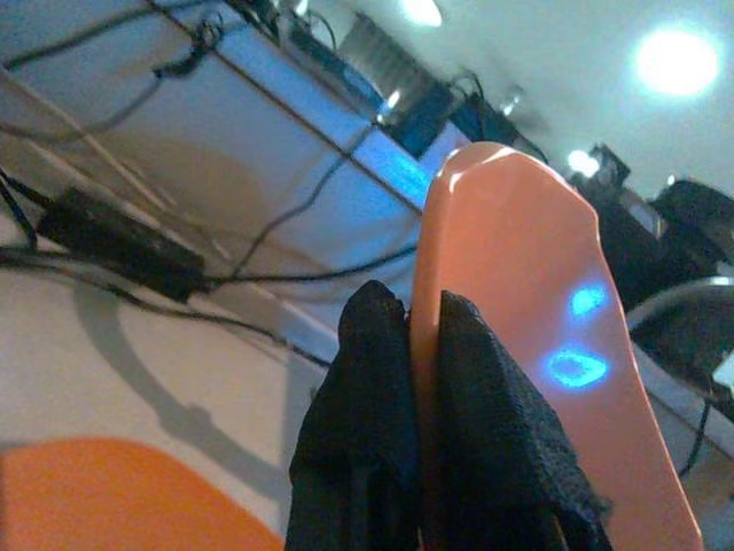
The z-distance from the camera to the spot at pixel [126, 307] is 362 mm.
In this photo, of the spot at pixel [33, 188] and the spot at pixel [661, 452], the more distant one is the spot at pixel [33, 188].
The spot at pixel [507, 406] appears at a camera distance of 62 mm.
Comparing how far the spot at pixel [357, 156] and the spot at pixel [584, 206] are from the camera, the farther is the spot at pixel [357, 156].
